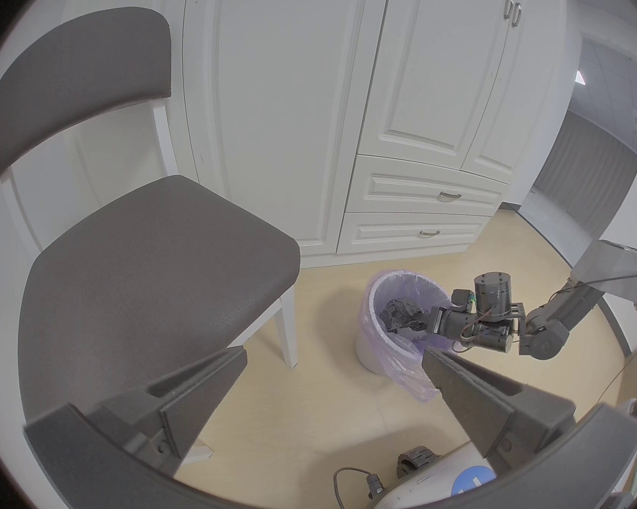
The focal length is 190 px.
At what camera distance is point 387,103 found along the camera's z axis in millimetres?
374

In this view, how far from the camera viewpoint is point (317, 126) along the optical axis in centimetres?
39.8

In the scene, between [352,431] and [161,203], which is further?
[352,431]

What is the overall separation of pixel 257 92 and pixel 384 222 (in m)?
0.539

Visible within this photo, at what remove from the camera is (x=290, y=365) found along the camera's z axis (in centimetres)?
47.5

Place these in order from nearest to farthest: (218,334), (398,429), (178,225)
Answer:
(218,334)
(178,225)
(398,429)

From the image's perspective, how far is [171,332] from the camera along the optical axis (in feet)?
0.416

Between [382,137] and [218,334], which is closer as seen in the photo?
[218,334]

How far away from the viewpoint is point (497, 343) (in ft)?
0.683

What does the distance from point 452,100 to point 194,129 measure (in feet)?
2.135

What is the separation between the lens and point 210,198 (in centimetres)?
26.7

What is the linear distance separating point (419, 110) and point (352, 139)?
201 mm

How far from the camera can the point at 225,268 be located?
178 mm

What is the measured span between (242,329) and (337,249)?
57.0 cm

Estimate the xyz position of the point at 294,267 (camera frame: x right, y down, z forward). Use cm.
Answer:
(-2.4, 1.3, 19.5)

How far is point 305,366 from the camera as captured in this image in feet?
1.649

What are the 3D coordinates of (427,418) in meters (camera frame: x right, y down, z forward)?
(0.298, 0.466, 0.392)

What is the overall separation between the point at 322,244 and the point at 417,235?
398 mm

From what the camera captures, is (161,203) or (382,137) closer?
(161,203)

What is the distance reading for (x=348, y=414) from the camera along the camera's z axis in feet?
1.353

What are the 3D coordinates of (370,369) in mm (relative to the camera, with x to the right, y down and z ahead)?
(136, 311, 468)

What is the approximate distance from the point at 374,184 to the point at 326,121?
0.227 metres

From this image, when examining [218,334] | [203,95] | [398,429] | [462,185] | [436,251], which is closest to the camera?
[218,334]
